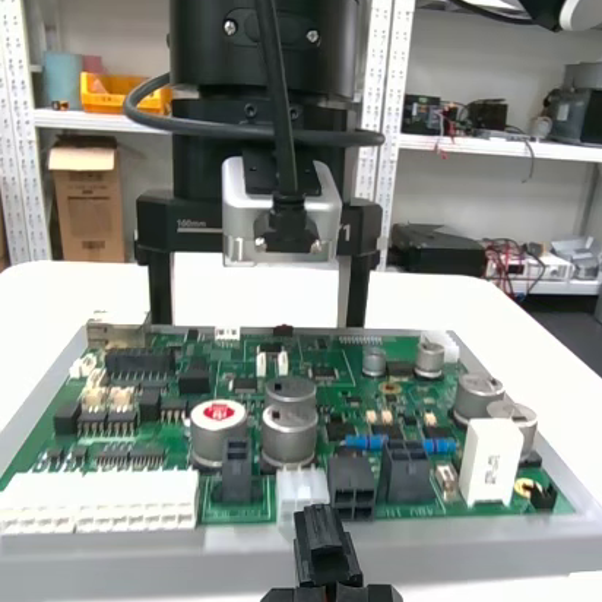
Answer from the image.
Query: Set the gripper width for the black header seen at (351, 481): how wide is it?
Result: around 1.3 cm
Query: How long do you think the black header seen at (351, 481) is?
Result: around 2.0 cm
